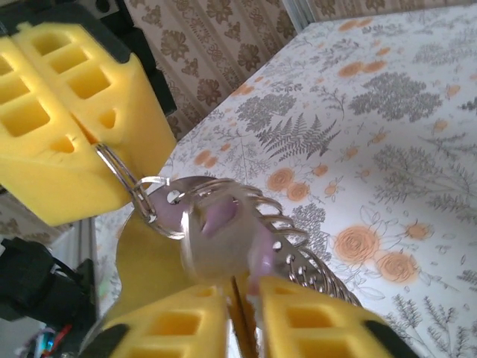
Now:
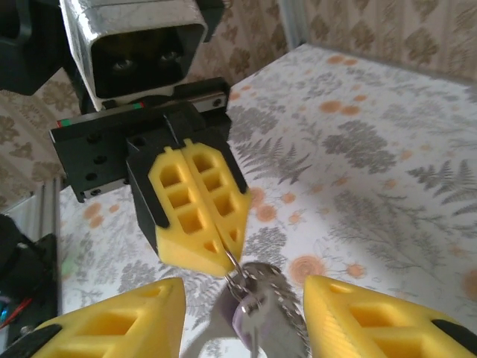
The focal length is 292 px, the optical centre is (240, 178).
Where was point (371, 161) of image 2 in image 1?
[411, 108]
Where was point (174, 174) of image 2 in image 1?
moved
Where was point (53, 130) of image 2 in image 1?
moved
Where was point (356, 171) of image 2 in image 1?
[395, 123]
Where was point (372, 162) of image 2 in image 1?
[412, 109]
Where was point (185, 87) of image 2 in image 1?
moved
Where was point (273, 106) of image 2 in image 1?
[289, 86]
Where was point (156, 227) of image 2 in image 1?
moved
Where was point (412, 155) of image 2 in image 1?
[461, 88]
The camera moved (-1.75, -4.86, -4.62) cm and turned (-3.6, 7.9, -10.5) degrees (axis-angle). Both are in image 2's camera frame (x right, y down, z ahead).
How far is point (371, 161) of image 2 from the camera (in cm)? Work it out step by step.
Same point in image 1: (411, 108)
Lens distortion: small
Corrected for the turn = (411, 108) rotated by (3.6, -7.9, 10.5) degrees = (373, 121)
Parallax in y = 121 - 161 = -40 px
Pixels from centre = 121 - 178 = -57 px
Depth = (focal length × move down - pixels from centre × move ahead) / parallax = (292 × (-4.86) - (-57) × (-4.62)) / (-40) = (-1419.12 - 263.34) / (-40) = -1682.46 / (-40) = 42.1 cm
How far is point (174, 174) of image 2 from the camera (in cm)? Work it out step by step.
Same point in image 1: it moved, so can't triangulate
Estimated depth ≈ 14.1 cm
